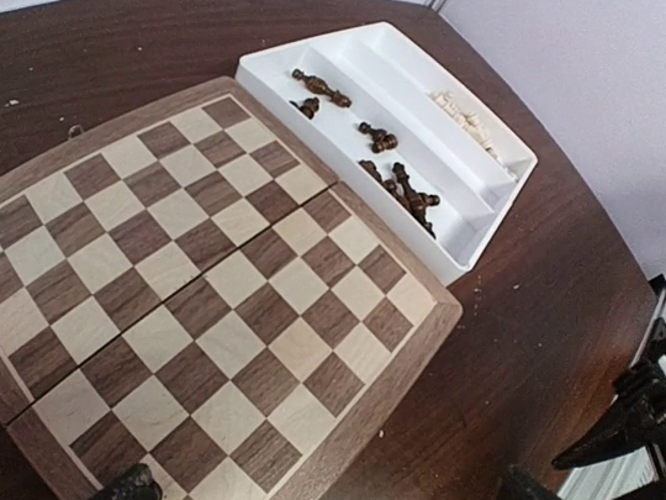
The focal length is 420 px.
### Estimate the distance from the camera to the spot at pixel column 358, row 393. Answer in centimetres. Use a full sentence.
The camera's distance to the spot at pixel column 358, row 393 comes out to 24.6 centimeters.

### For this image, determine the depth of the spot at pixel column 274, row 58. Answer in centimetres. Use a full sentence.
Measured from the camera, the spot at pixel column 274, row 58 is 37.5 centimeters away.

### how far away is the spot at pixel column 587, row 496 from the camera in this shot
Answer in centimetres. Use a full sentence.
Measured from the camera, the spot at pixel column 587, row 496 is 30.3 centimeters away.

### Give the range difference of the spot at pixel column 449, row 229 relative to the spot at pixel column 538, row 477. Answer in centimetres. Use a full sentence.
The spot at pixel column 449, row 229 is farther from the camera than the spot at pixel column 538, row 477 by 9.4 centimeters.

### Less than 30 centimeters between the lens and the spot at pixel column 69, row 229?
Yes

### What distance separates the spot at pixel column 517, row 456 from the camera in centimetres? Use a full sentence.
The distance between the lens and the spot at pixel column 517, row 456 is 29.7 centimeters.

